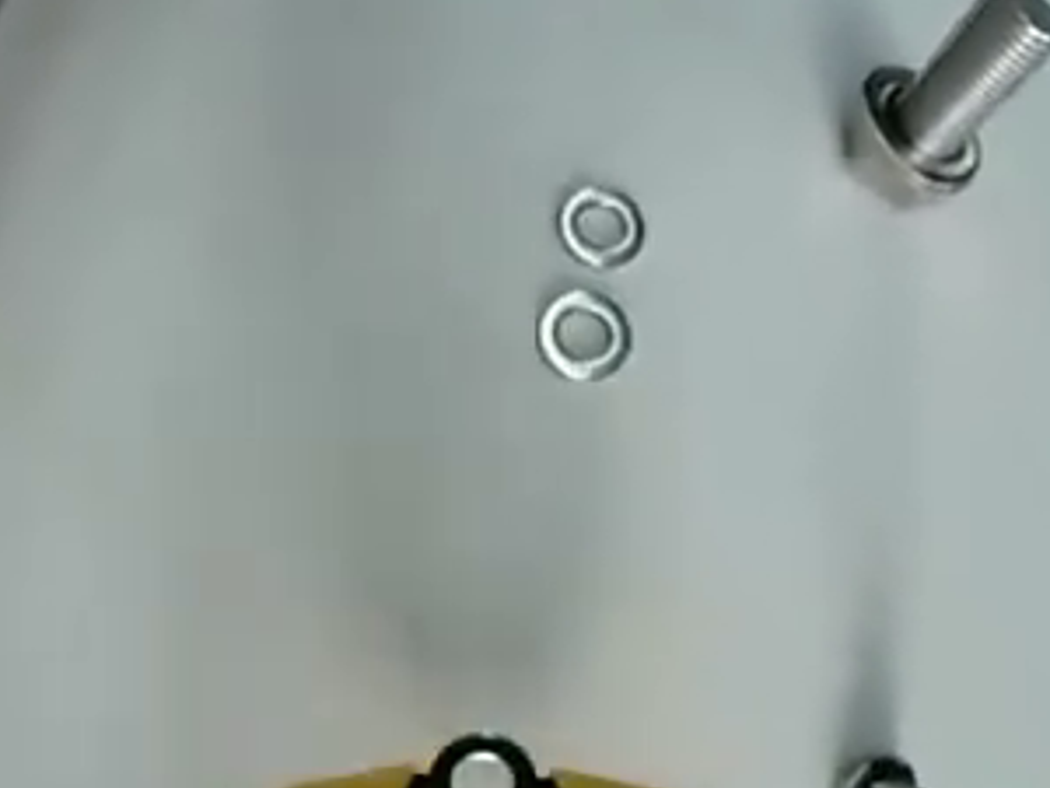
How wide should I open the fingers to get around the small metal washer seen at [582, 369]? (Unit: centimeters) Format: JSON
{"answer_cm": 1.9}
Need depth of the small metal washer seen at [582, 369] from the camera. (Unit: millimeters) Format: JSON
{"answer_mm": 143}
